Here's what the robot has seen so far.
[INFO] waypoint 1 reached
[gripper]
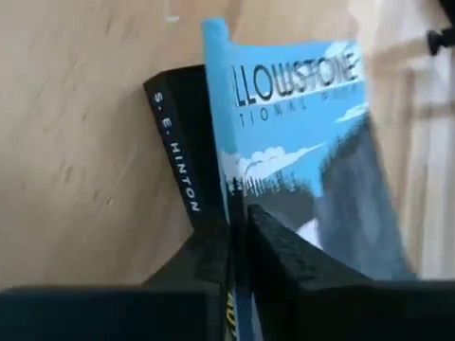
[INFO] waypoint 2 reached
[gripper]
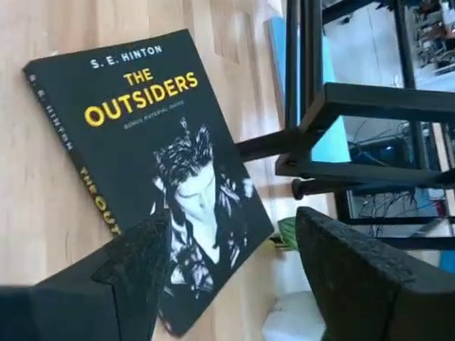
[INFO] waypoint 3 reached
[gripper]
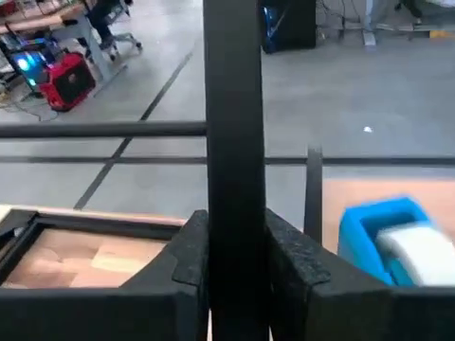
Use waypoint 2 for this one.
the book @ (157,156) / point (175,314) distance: 12.0 cm.
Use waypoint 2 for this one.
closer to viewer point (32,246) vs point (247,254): Point (32,246).
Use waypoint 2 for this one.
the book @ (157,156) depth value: 23.2 cm.
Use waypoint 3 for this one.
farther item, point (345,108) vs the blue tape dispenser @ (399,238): Point (345,108).
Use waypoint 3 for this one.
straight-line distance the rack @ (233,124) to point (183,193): 164.7 cm.
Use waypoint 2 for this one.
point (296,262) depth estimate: 39.7 cm.
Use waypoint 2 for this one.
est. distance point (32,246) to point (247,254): 18.6 cm.
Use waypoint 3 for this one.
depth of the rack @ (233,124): 8.0 cm.
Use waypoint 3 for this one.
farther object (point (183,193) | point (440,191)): Point (183,193).
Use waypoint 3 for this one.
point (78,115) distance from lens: 267.1 cm.
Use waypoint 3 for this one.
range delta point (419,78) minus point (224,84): 192.2 cm.
